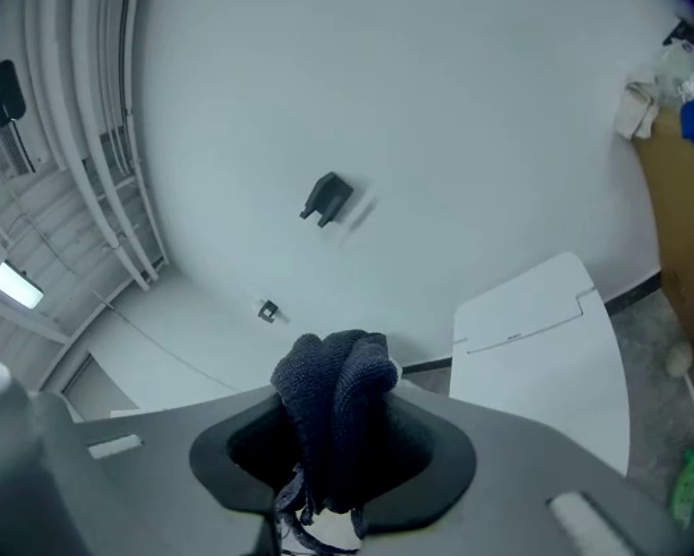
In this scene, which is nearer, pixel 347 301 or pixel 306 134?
pixel 306 134

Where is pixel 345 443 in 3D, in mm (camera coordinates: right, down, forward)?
(0, 72, 72)

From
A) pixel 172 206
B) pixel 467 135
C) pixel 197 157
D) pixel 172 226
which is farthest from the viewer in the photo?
pixel 172 226

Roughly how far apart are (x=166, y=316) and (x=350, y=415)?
290.9 cm

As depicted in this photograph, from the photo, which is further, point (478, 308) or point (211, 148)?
point (211, 148)

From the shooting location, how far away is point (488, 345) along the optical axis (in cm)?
45.4

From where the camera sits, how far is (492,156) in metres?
0.414

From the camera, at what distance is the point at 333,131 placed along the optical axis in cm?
53.0

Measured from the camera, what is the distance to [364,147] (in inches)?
21.13

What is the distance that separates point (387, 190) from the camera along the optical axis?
1.999 feet

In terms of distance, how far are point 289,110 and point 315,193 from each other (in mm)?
294

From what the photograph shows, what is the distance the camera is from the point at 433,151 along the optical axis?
0.473 m

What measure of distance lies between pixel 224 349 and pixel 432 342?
2307 millimetres

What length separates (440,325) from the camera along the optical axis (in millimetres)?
923

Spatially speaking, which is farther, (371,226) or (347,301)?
(347,301)

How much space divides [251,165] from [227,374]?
2325 millimetres

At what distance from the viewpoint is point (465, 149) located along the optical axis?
436 mm

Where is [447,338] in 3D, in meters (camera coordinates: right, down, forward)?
(0.529, 0.313, 0.961)

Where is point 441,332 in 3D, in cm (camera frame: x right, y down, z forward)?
(48.3, 27.3, 95.1)

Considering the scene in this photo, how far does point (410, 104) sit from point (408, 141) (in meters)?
0.098

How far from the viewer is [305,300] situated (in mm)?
1267

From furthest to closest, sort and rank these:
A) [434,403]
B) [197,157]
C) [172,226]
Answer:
1. [172,226]
2. [197,157]
3. [434,403]

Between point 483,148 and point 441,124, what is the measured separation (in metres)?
0.124
